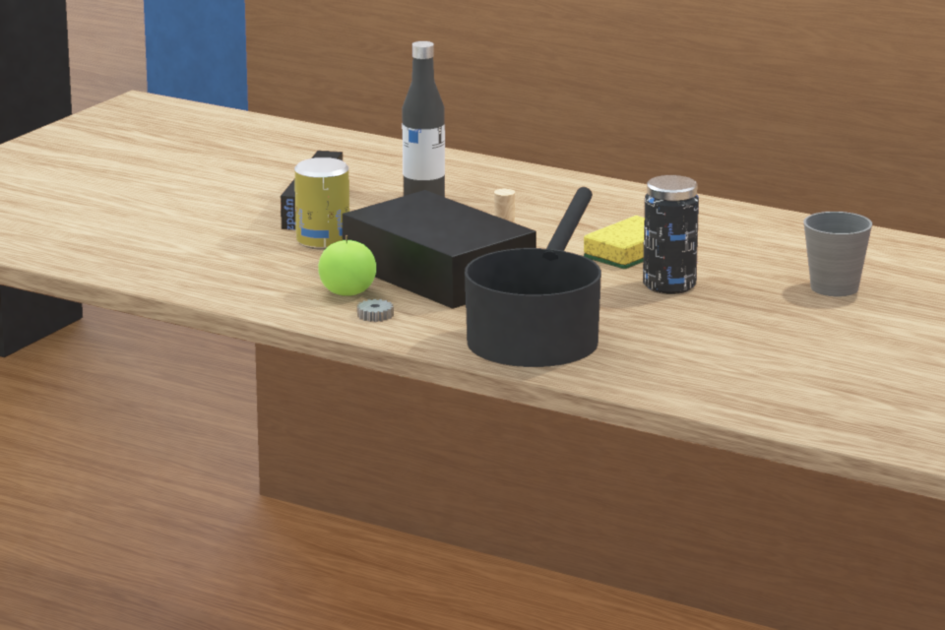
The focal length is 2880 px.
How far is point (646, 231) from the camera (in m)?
3.755
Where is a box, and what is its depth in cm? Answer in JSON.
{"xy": [430, 242], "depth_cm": 374.0}
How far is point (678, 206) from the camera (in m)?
3.719
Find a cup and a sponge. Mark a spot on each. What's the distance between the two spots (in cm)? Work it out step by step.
Cup: at (836, 251), depth: about 372.8 cm
Sponge: at (617, 243), depth: about 385.8 cm
Gap across the image: about 27.7 cm
Depth gap = 385.8 - 372.8 = 13.0 cm
Straight-line distance = sqrt(gap across the image^2 + depth gap^2) = sqrt(27.7^2 + 13.0^2) = 30.6 cm
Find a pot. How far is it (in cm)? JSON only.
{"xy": [543, 317], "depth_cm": 351.0}
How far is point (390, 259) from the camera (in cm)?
379.2
